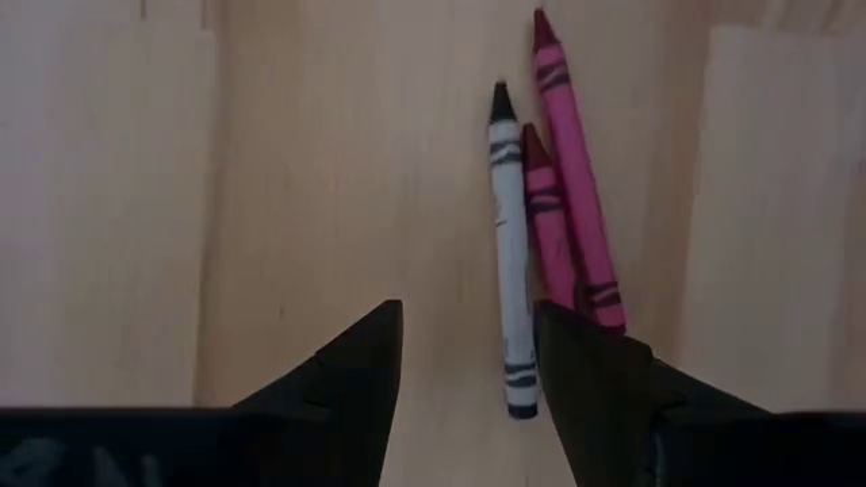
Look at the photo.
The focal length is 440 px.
Relative to the gripper, how far over to the left or right is the crayon at (504, 130)? (Unit: cm)
Answer: 0.8 cm right.
Self-check: in my camera frame, up or down to aim at the crayon at (504, 130)?
Answer: Up.
How far ahead, along the approach direction, is the crayon at (504, 130) from the gripper fingers? (Unit: cm)
Answer: About 2.4 cm.
